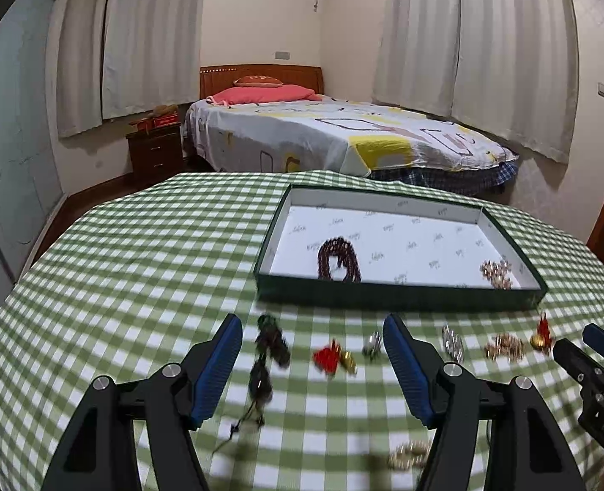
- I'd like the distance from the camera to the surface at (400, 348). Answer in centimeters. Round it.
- 9 centimeters.
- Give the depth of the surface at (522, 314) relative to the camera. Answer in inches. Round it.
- 8 inches.
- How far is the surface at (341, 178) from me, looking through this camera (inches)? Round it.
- 21 inches.
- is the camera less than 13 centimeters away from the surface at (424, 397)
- Yep.
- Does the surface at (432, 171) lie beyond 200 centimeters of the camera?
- Nope.
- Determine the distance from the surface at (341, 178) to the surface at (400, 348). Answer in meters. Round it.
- 0.49 meters.
